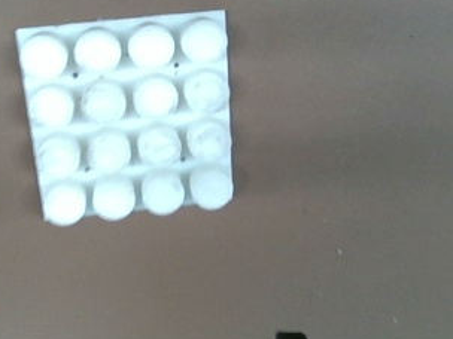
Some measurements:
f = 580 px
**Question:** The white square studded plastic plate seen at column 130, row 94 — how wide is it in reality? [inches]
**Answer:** Approx. 4.9 in

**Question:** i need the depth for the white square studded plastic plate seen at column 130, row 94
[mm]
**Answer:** Approx. 365 mm

